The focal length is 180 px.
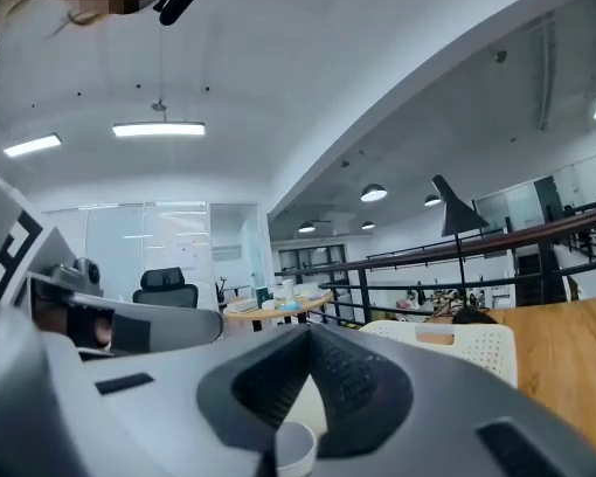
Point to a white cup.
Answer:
(295, 455)

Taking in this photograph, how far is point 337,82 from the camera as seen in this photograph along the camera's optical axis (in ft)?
4.603

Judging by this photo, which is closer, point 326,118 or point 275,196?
point 326,118

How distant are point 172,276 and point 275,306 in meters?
0.843

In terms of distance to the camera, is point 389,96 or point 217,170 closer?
point 389,96

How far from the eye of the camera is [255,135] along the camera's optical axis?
294.4cm

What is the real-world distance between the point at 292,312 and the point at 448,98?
3.963 metres

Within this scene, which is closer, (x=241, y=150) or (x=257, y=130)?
(x=257, y=130)

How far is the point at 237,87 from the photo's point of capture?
1.979 meters

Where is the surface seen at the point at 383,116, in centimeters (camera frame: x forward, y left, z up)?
(117.8, -69.5, 101.8)

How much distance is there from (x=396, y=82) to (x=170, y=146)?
339.5 centimetres

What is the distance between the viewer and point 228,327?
9.871 feet

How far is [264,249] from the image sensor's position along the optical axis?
3.143m

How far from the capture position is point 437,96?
6.268 feet

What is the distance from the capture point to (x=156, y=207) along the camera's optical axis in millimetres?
2510

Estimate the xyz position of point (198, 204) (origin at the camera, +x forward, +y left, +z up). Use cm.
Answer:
(281.1, 172.8, 58.8)

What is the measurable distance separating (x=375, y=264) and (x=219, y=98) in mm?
3011

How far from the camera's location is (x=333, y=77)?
1432 mm
